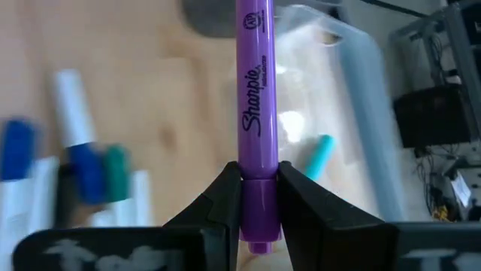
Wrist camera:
- If you nudge a selection box from the teal marker at pixel <325, 147> to the blue marker at pixel <72, 109> on this image using arrow keys, do you press left or right?
A. right
B. left
- B
- Which of the purple marker at pixel <256, 61> or the blue marker at pixel <72, 109> could be slid right, as the camera sees it, without getting any closer to the other?
A. the purple marker
B. the blue marker
- A
- If each half of the frame held a separate inventory, which half's inventory, left or right, would contain the teal marker at pixel <325, 147>?
A. left
B. right
- B
- If the gripper traveled in a straight line from the camera to each object, which trip would be longer, the purple marker at pixel <256, 61> or the teal marker at pixel <325, 147>?
A. the teal marker
B. the purple marker
- A
